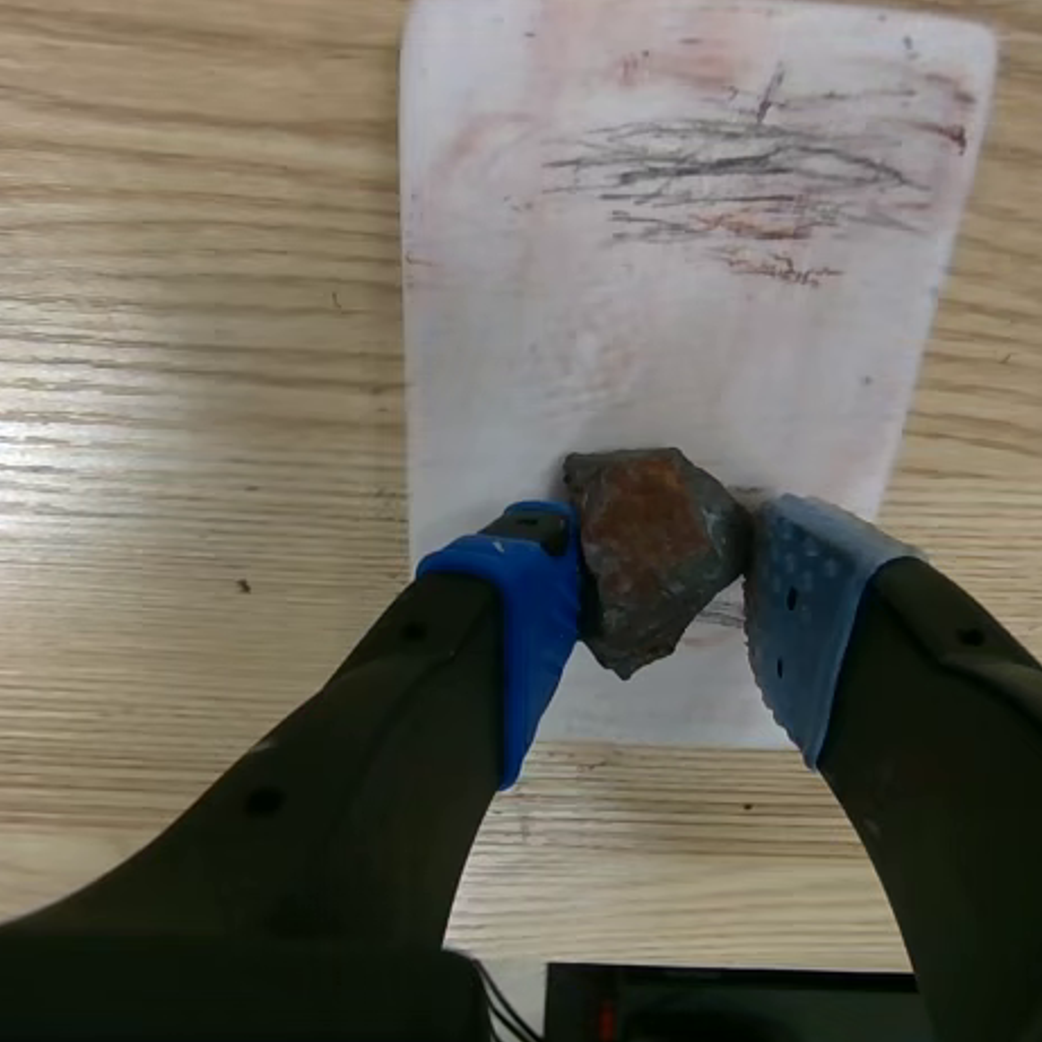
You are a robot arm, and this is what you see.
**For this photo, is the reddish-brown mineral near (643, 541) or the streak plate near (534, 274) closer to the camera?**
The streak plate sits closer.

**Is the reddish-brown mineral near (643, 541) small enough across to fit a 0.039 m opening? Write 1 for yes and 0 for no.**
1

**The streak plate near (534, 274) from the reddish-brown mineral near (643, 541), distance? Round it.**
approx 4 cm

